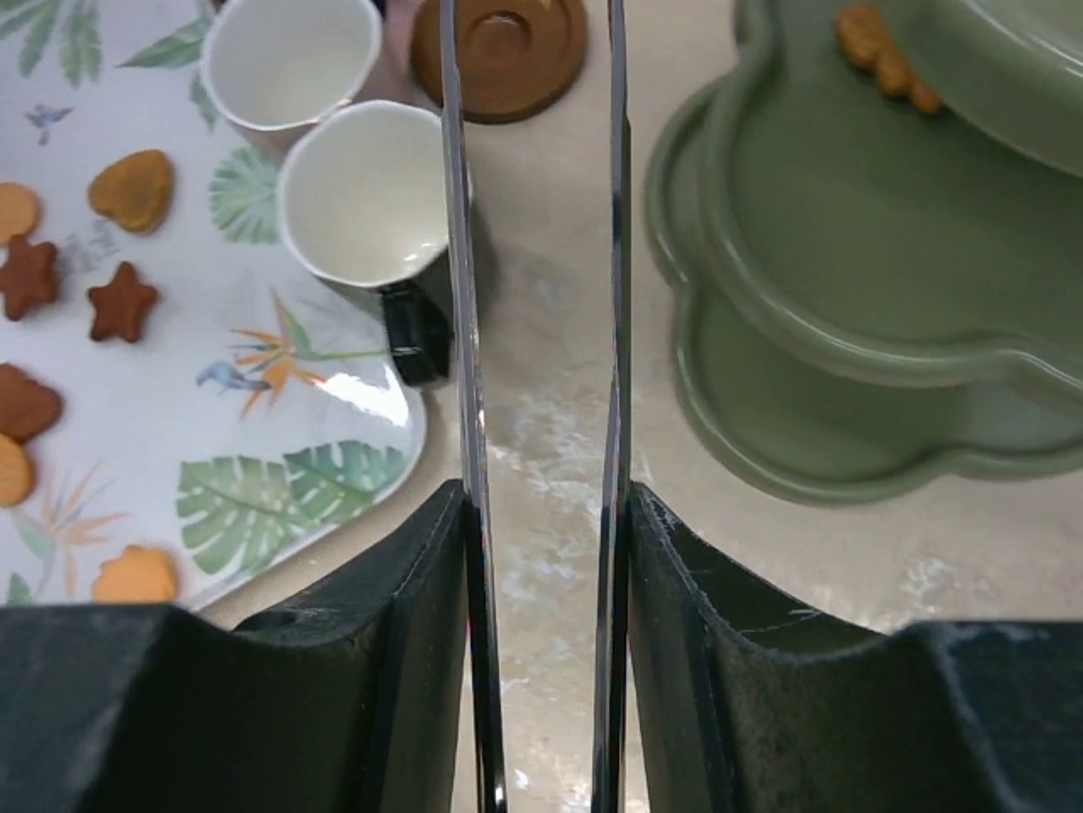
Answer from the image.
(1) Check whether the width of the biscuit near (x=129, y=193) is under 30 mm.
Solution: no
